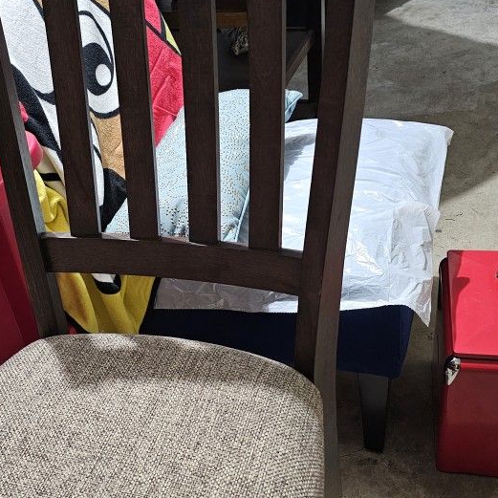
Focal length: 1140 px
- camera-to-gray pillow near column 227, row 170 distance (m): 1.70
- camera-to-white plastic bag near column 370, row 226 distance (m): 1.71
- camera-to-chair back post near column 337, row 123 distance (m): 1.21
- camera-to-cartoon print blanket near column 105, row 135 distance (m): 1.78
- camera-to-surface at column 416, row 162 distance (m): 1.84
- camera-to-surface at column 481, row 482 distance (m): 1.76
- the surface at column 365, row 351 distance to camera (m): 1.68
- camera range to the surface at column 31, row 41 (m): 1.78
